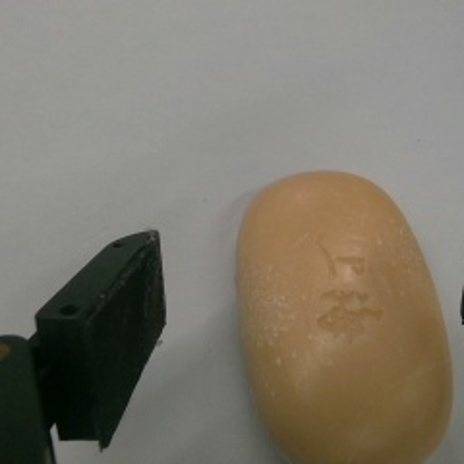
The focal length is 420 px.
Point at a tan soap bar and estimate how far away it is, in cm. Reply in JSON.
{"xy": [345, 327], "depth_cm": 10.8}
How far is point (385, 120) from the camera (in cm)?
17.9
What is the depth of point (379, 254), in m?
0.12
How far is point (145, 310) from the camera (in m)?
0.09
